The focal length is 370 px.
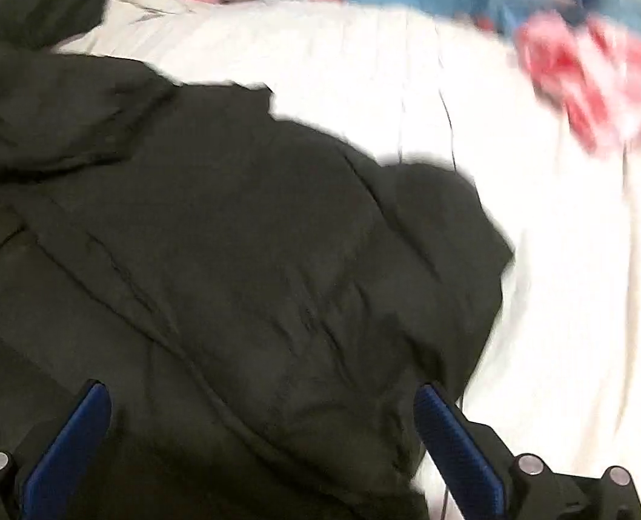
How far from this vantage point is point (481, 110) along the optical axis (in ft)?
1.235

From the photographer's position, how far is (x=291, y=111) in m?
0.351

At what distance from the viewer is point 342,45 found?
18.72 inches

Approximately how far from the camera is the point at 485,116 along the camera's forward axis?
1.208 ft

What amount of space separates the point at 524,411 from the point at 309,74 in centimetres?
40.6

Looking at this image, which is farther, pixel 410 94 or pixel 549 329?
pixel 410 94

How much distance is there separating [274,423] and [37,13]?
80.6 cm

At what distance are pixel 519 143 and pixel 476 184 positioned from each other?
0.113 m

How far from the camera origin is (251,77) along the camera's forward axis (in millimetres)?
404

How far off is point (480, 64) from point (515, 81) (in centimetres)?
5.8

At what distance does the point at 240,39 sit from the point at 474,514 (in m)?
0.602

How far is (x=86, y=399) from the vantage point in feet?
0.276

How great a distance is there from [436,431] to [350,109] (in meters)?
0.325

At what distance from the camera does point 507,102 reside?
398mm

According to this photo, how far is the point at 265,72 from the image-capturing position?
1.359 ft

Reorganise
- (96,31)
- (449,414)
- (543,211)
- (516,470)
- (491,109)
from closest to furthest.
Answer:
(516,470) < (449,414) < (543,211) < (491,109) < (96,31)

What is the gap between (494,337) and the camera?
190mm

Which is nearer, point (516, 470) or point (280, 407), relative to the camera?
point (516, 470)

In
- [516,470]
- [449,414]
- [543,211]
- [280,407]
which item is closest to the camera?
[516,470]

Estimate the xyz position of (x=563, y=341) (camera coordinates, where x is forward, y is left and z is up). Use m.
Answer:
(0.182, -0.145, -0.044)

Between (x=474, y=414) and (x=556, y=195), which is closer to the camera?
(x=474, y=414)

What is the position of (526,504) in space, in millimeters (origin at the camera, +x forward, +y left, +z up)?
(54, -44, -47)

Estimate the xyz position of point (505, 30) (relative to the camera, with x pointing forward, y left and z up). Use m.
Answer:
(0.571, -0.386, 0.450)
